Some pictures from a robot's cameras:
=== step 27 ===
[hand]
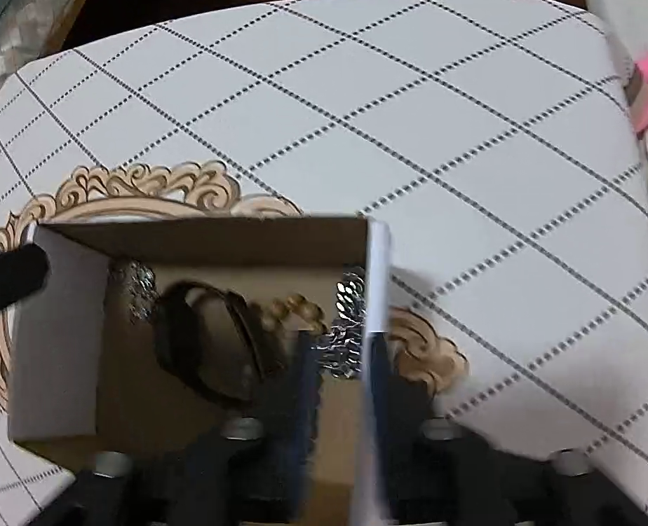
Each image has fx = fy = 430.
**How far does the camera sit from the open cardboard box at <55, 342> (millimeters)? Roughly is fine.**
About 203 mm.

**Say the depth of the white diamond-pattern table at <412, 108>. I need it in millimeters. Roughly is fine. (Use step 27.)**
About 237 mm.

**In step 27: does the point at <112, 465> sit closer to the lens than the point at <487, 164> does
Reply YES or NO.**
YES.

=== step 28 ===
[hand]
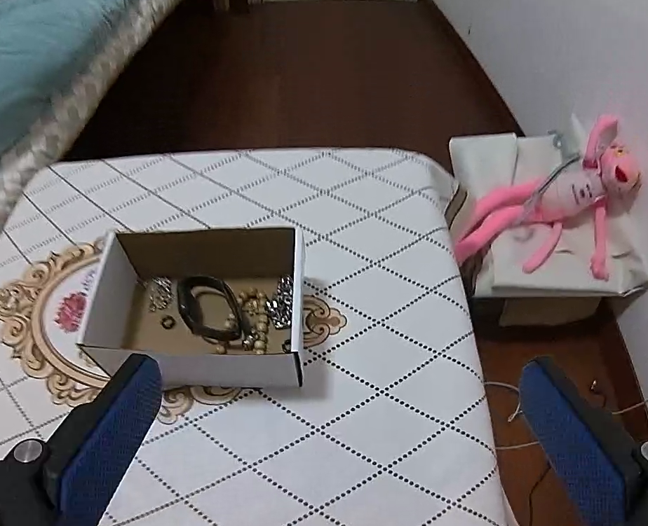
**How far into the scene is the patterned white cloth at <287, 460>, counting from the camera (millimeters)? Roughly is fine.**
About 320 mm.

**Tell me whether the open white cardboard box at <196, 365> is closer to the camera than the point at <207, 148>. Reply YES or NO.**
YES.

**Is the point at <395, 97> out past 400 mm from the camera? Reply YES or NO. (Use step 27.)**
NO.

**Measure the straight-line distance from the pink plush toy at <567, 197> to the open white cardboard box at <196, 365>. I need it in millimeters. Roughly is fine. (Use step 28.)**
About 746 mm.

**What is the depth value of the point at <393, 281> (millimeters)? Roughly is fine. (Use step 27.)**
About 218 mm.

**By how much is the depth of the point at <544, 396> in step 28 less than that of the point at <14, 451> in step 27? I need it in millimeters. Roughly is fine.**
151 mm.

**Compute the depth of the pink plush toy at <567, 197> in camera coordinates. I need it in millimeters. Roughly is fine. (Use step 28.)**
About 747 mm.

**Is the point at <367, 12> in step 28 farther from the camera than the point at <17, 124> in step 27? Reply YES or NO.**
YES.

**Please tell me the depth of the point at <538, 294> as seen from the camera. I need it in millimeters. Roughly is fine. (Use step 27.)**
About 200 mm.

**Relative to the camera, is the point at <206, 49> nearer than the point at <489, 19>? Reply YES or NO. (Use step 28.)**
NO.

